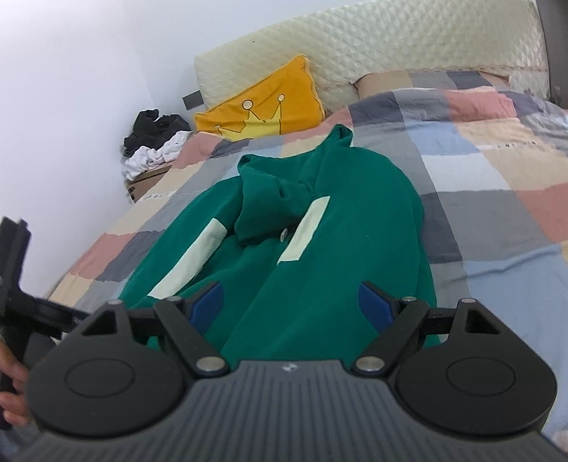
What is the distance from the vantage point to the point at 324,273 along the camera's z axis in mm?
278

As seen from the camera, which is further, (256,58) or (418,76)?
(256,58)

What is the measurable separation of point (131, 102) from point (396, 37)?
1518 mm

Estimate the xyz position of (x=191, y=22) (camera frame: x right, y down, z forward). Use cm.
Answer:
(-53.4, -116.2, 111.9)

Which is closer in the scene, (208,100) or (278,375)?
(278,375)

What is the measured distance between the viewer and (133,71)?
1.323 meters

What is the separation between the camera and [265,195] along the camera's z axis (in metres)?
0.419

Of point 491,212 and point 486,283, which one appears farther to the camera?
point 491,212

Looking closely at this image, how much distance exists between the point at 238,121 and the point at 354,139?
0.611 m

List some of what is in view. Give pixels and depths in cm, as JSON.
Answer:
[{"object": "bed", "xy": [507, 199], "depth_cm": 34.5}, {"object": "yellow crown cushion", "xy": [265, 104], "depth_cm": 107.0}, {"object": "quilted cream headboard", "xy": [397, 48], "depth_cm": 88.8}]

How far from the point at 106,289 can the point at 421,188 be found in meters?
0.654

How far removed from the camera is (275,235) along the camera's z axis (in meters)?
0.428

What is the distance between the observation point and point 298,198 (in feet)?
1.374

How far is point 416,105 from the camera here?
0.722 metres

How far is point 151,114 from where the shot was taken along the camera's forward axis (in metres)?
1.371

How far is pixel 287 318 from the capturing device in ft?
0.805

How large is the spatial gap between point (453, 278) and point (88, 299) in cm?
65.1

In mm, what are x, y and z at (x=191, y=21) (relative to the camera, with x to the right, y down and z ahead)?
(-539, -1171, 1114)
